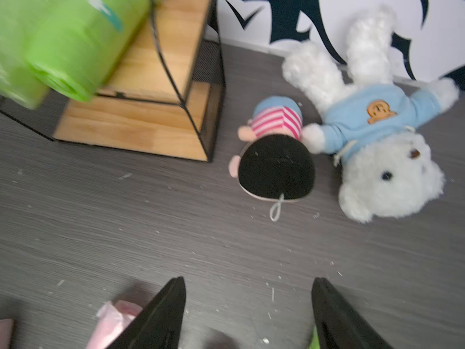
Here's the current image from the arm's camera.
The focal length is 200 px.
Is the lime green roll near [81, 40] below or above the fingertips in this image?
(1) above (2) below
(1)
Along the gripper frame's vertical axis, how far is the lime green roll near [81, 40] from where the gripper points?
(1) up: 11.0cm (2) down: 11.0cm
(1)
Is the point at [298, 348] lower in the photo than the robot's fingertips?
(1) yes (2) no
(1)
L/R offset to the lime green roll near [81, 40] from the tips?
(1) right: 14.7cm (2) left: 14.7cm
(2)
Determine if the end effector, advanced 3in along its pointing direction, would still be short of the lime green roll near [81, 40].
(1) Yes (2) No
(1)
